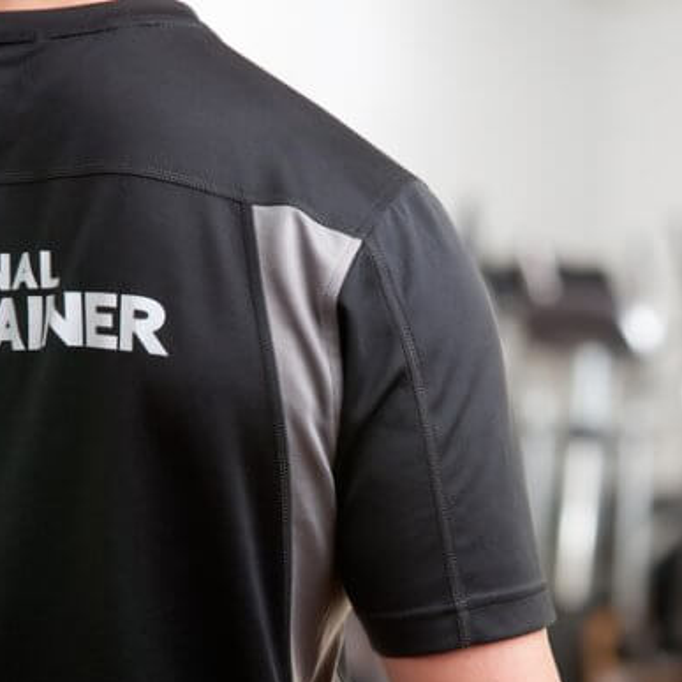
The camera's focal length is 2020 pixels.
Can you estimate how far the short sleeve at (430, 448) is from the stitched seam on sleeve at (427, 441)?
5 mm.
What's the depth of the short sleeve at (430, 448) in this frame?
1144 mm.
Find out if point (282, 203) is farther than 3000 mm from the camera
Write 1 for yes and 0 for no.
0
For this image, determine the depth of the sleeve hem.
1163 mm.
